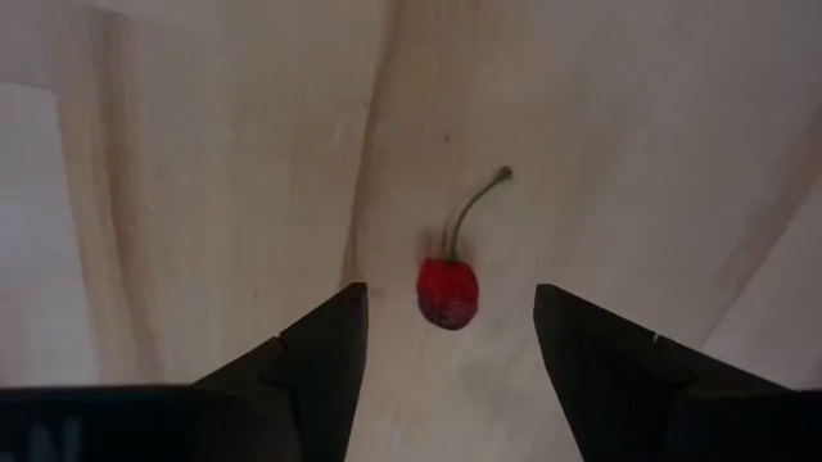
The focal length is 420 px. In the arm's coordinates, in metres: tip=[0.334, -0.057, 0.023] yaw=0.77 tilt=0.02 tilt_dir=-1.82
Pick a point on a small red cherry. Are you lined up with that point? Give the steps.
Small red cherry: pixel (446, 281)
Spot straight below the gripper: (446, 263)
Gap right in the picture ≈ 0.000 m
Gap up in the picture ≈ -0.004 m
Picture right, in the arm's axes = (cos(yaw), sin(yaw)) = (cos(0.77), sin(0.77)) = (0.718, 0.696)
Picture up, in the arm's axes = (-sin(yaw), cos(yaw)) = (-0.696, 0.718)
Move = gap right * picture right + gap up * picture up = 0.000 * (0.718, 0.696) + (-0.004) * (-0.696, 0.718) = (0.003, -0.003) m
New position = tip + move = (0.334, -0.057) + (0.003, -0.003) = (0.337, -0.060) m
Length of the move = sqrt(0.003^2 + (-0.003)^2) = 0.004 m
Lined up (within 0.02 m)? 0.004 < 0.02, so yes
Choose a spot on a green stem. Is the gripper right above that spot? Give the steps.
Green stem: pixel (504, 173)
Spot straight below the gripper: (446, 263)
Gap right in the picture ≈ 0.018 m
Gap up in the picture ≈ 0.029 m
Picture right, in the arm's axes = (cos(yaw), sin(yaw)) = (cos(0.77), sin(0.77)) = (0.718, 0.696)
Picture up, in the arm's axes = (-sin(yaw), cos(yaw)) = (-0.696, 0.718)
Move = gap right * picture right + gap up * picture up = 0.018 * (0.718, 0.696) + 0.029 * (-0.696, 0.718) = (-0.007, 0.033) m
New position = tip + move = (0.334, -0.057) + (-0.007, 0.033) = (0.327, -0.024) m
Length of the move = sqrt((-0.007)^2 + 0.033^2) = 0.034 m
Lined up (within 0.02 m)? 0.034 >= 0.02, so no
